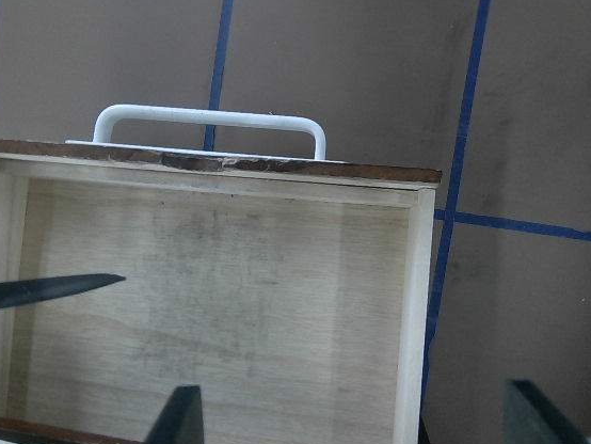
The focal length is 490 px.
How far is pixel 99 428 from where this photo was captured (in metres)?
0.39

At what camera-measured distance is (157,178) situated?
0.35 metres

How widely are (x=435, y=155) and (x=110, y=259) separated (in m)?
0.30

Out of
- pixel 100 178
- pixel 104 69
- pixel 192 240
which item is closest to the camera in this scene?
pixel 100 178

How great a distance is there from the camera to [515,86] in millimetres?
454

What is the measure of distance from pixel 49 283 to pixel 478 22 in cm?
42.3

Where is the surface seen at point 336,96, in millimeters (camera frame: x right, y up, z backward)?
(40, 122, -474)

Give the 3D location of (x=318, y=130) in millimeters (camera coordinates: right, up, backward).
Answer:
(16, 64, -342)

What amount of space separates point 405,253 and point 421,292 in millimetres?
51

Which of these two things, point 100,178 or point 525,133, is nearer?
point 100,178

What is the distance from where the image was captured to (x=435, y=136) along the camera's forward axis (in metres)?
0.47

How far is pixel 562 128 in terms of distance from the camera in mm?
453

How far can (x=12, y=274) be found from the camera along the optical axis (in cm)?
39.0

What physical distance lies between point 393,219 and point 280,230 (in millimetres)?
86

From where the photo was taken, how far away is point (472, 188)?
468mm

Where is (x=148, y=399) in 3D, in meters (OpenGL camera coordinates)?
(-0.112, -0.136, -0.386)

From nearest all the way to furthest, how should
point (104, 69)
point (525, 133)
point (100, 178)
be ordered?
point (100, 178) < point (525, 133) < point (104, 69)

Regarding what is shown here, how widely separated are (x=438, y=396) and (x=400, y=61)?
331 mm

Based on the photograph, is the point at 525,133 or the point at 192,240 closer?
the point at 192,240

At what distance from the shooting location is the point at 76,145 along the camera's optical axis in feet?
1.07

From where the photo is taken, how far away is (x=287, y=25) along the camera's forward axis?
18.62 inches

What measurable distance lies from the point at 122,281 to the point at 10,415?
0.450ft

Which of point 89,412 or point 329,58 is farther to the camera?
point 329,58
